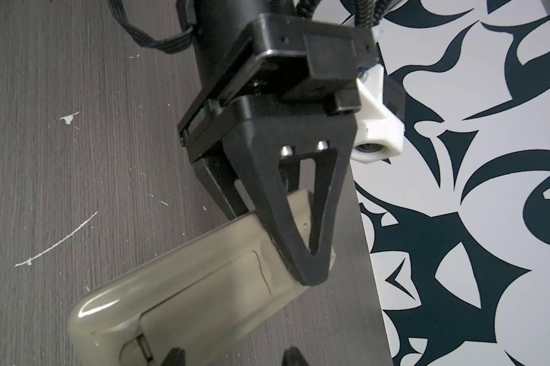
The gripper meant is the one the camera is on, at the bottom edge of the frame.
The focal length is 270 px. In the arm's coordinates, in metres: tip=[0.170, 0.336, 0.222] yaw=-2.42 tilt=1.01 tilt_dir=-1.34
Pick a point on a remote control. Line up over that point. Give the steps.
Remote control: pixel (185, 296)
Spot straight below the gripper: (204, 356)
Offset right in the image ≈ -0.012 m
Offset up in the image ≈ 0.020 m
Image right, in the arm's axes = (cos(yaw), sin(yaw)) = (cos(-2.42), sin(-2.42)) = (-0.751, -0.661)
Image up, in the arm's axes = (-sin(yaw), cos(yaw)) = (0.661, -0.751)
Move = offset right · image right + offset up · image up = -0.012 · (-0.751, -0.661) + 0.020 · (0.661, -0.751) = (0.022, -0.007) m
Target = tip + move = (0.170, 0.336) + (0.022, -0.007) = (0.192, 0.329) m
Distance to move = √(0.022² + (-0.007)²) = 0.023 m
Lined up before moving (within 0.02 m)? 0.023 ≥ 0.02, so no
